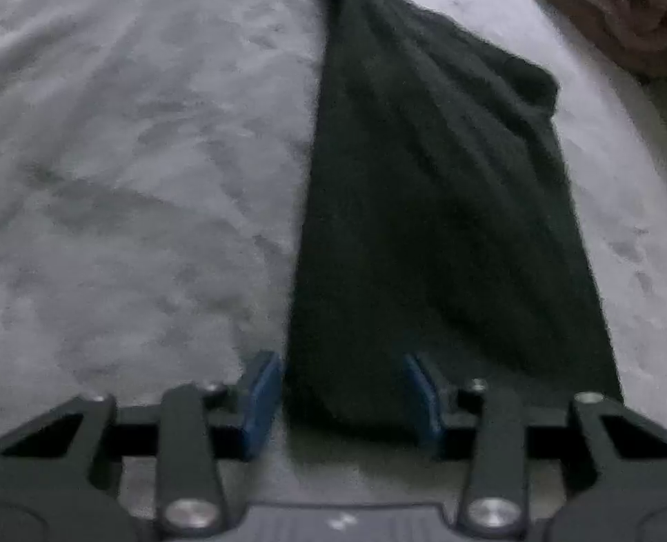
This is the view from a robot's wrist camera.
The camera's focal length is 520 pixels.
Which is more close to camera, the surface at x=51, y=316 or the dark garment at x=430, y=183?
Pretty sure it's the surface at x=51, y=316.
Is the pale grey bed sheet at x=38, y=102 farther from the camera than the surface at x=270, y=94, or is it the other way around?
The farther one is the surface at x=270, y=94.
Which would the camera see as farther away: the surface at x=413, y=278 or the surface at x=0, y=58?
The more distant is the surface at x=413, y=278.
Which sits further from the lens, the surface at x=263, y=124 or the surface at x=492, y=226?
The surface at x=492, y=226 is deeper.
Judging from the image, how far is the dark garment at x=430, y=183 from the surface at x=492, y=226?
That's roughly 4.3 centimeters.
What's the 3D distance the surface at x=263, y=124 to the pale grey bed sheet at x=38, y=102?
approx 9.9 centimeters
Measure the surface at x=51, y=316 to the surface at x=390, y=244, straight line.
About 13.9 centimeters.
